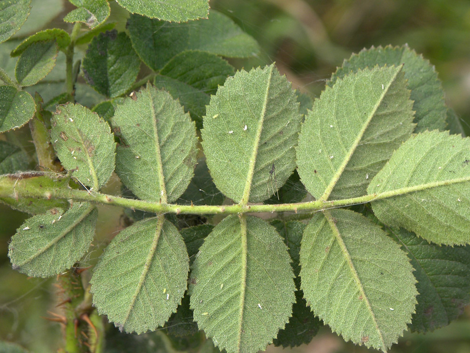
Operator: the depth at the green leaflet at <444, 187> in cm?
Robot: 9.8 cm from the camera.
